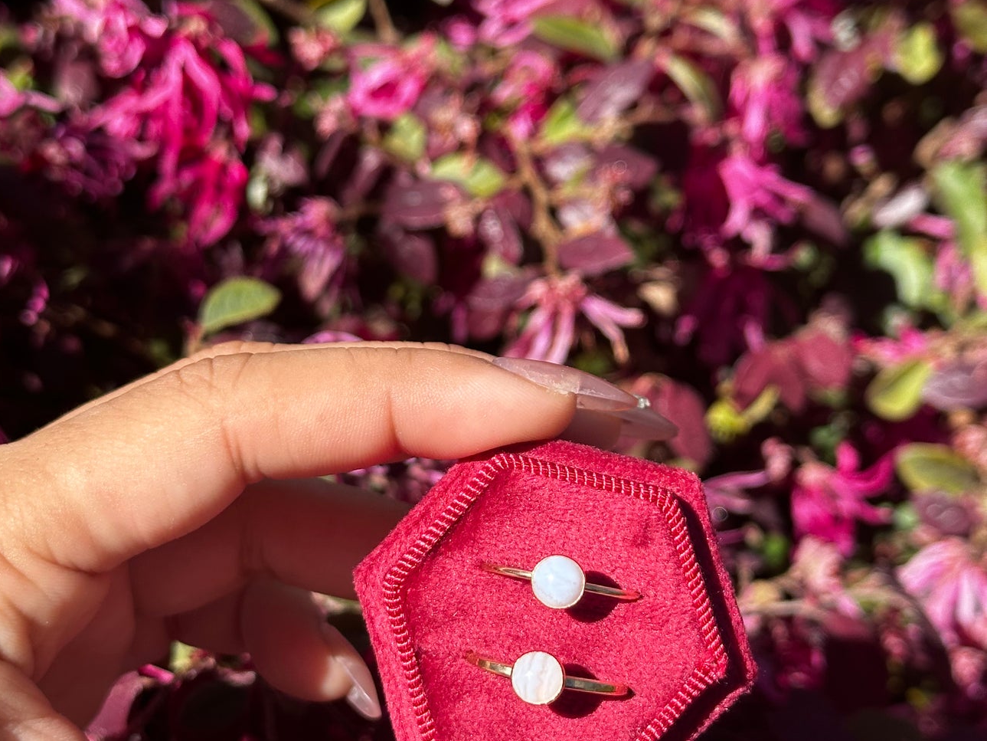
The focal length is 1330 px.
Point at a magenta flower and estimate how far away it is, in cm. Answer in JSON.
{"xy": [192, 119], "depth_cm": 29.2}
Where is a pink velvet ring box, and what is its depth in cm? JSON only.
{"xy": [587, 635], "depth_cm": 18.8}
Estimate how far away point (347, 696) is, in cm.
24.6
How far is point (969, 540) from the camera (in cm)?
30.7
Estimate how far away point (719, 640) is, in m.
0.18
